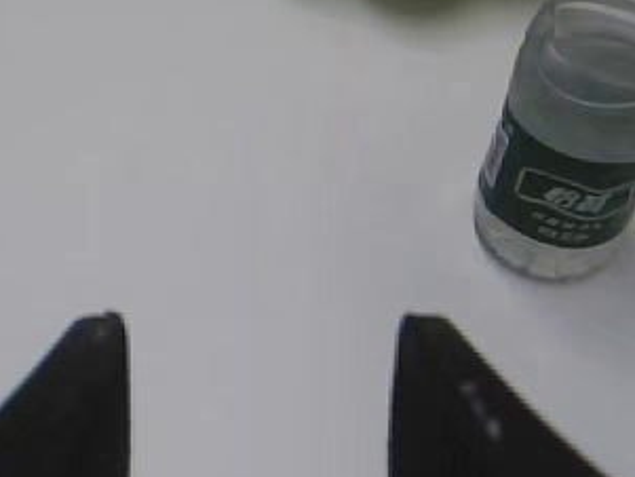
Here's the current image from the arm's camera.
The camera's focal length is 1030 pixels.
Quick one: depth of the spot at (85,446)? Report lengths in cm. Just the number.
9.5
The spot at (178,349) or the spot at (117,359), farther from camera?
spot at (178,349)
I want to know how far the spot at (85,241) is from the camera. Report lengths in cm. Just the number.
43.1
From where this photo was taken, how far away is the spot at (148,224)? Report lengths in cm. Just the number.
43.8
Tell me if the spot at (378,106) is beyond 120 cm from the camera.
no
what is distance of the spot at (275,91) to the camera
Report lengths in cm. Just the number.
49.0
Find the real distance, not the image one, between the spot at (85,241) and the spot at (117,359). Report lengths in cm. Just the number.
33.2
